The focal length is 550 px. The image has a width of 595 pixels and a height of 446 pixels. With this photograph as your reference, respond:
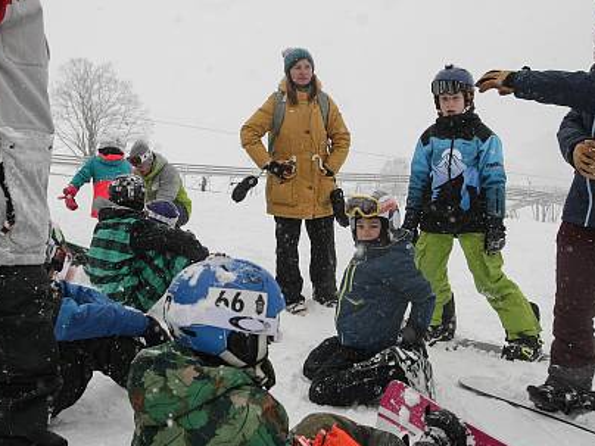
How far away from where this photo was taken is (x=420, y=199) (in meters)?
4.47

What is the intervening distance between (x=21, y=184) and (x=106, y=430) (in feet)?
6.00

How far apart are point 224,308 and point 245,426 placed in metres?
0.35

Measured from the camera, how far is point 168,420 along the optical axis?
169cm

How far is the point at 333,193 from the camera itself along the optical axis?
5360 mm

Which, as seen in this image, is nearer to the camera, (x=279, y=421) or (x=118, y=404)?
(x=279, y=421)

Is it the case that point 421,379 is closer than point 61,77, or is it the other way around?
point 421,379

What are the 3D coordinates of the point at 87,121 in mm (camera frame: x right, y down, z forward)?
(-15108, -7307, 38422)

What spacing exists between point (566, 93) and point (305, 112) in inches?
117

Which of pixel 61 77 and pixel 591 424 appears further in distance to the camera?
pixel 61 77

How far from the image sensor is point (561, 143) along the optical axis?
330 cm

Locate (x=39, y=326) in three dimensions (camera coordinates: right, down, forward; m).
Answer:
(-0.77, 0.30, 1.65)

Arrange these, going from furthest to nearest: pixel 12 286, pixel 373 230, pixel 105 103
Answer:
pixel 105 103, pixel 373 230, pixel 12 286

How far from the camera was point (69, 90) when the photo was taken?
38.4 m

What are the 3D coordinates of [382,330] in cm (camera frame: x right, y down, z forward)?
(53, 67, 368)

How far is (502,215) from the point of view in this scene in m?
4.19

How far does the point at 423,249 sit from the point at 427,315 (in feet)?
2.58

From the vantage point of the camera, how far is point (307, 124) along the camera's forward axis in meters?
5.35

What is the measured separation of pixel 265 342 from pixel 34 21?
50.7 inches

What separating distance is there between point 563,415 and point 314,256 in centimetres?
284

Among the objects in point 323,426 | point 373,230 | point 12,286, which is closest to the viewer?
point 12,286

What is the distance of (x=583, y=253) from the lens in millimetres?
3083

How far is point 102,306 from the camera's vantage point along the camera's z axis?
288 cm
